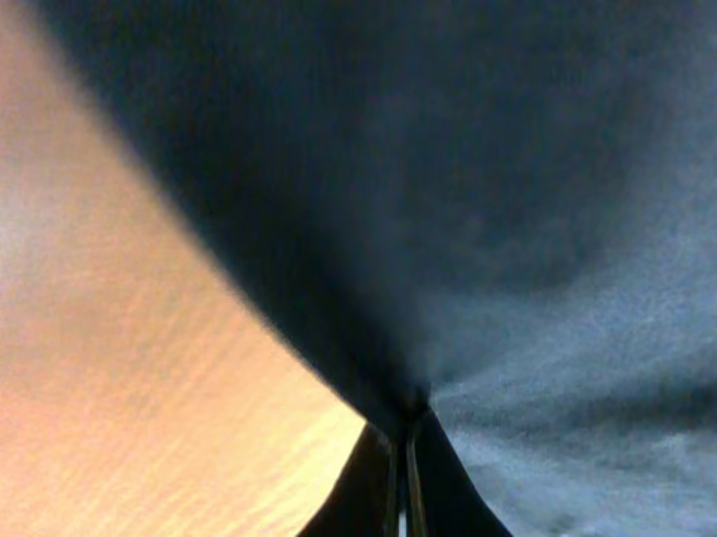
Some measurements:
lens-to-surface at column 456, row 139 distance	8.7 cm
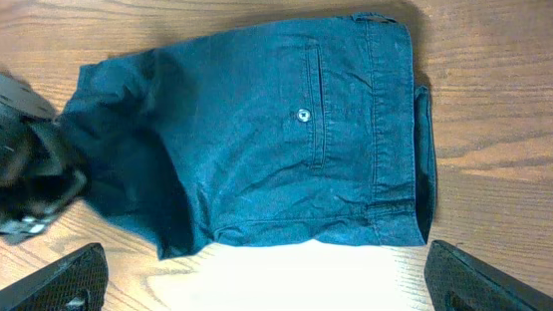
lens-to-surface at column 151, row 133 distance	41.2 cm
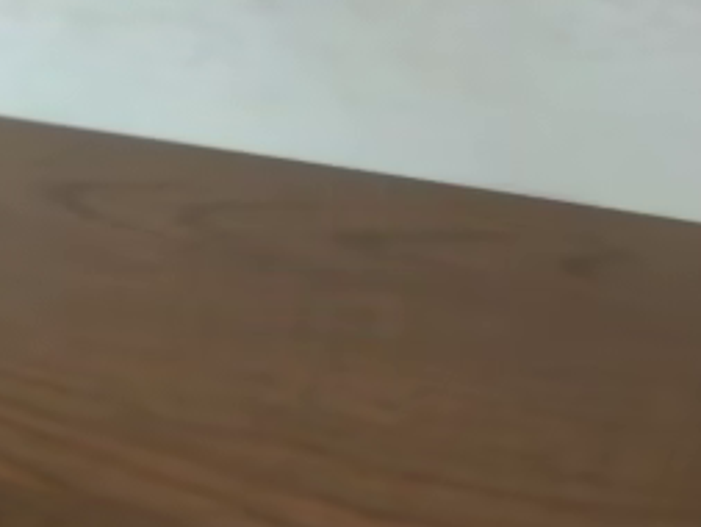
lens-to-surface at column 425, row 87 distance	61.2 cm
